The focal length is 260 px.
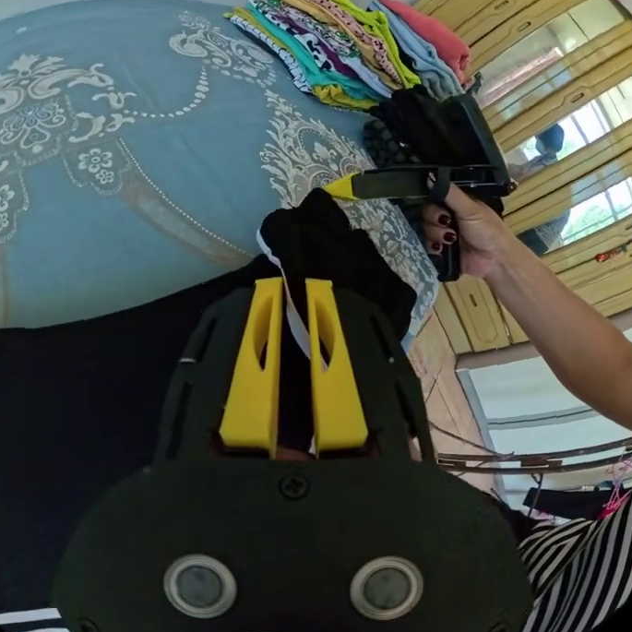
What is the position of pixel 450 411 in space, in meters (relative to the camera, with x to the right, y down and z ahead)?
(1.132, 0.806, 1.958)

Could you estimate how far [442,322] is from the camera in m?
2.117

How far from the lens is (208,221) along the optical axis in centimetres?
30.8

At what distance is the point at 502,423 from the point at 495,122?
2502mm

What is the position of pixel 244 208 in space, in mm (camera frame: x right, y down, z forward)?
(-102, -155, 346)

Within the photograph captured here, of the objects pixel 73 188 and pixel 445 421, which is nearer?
pixel 73 188

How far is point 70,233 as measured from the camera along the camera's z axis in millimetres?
198

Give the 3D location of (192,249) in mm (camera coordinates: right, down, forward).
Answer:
(-151, -80, 288)

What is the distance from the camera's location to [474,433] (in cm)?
221.9

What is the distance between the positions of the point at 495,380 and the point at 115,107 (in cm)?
265.2

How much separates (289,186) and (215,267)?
0.690ft

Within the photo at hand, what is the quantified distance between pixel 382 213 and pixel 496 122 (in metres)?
1.309

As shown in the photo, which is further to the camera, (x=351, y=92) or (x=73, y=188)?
(x=351, y=92)

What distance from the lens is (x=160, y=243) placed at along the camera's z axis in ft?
0.869

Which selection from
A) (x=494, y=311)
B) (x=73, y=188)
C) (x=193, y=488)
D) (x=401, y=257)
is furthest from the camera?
(x=494, y=311)

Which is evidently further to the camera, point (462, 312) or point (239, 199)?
point (462, 312)

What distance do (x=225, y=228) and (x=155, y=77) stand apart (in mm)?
367

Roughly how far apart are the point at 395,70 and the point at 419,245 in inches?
20.67

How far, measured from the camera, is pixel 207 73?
0.359m

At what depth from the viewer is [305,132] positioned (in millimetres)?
477

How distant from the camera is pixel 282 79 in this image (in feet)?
1.632

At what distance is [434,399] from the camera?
5.985 ft

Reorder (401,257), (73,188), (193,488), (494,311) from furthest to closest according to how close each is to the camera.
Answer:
(494,311) > (401,257) > (73,188) > (193,488)
